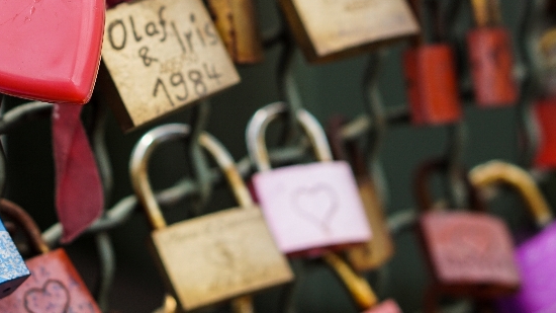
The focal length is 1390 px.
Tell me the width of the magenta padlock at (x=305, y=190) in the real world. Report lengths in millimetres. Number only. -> 35
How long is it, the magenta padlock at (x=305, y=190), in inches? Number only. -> 2.2
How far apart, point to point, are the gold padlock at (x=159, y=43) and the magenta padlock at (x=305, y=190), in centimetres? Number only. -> 9.3
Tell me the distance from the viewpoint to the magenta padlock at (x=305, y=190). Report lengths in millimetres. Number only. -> 504
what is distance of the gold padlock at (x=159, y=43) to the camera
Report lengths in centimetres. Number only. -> 45.2
